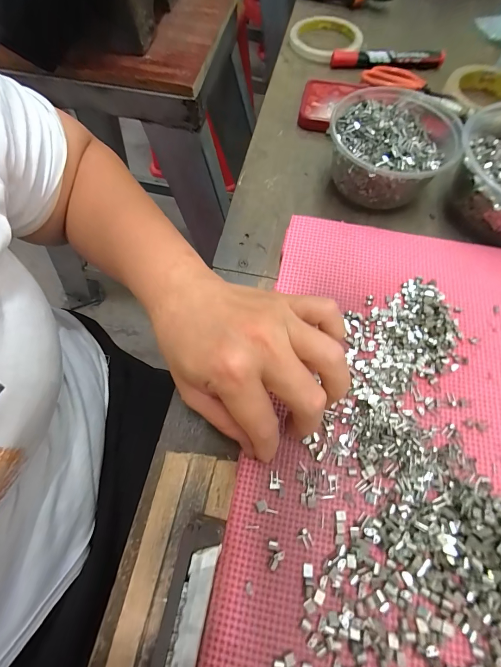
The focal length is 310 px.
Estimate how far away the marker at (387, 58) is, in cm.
40.8
